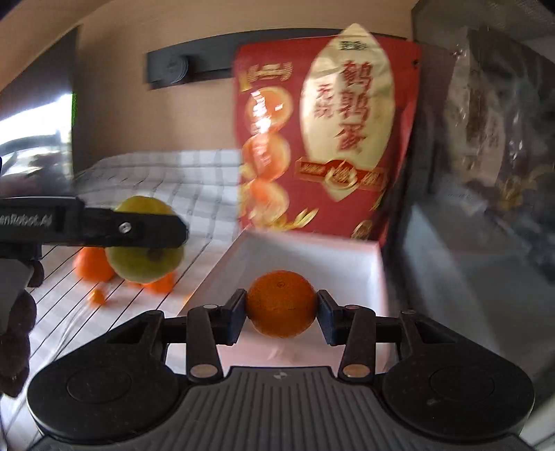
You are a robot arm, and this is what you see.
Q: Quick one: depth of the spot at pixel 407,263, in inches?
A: 13.4 in or so.
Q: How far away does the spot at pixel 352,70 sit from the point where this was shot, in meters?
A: Looks like 0.272 m.
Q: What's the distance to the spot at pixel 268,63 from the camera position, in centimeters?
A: Roughly 31.9 cm from the viewpoint.
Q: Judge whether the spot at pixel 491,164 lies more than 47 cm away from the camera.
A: no
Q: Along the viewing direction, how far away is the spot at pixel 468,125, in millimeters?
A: I'd estimate 248 mm.
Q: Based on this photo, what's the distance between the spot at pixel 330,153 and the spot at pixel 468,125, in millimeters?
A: Straight line: 196 mm.
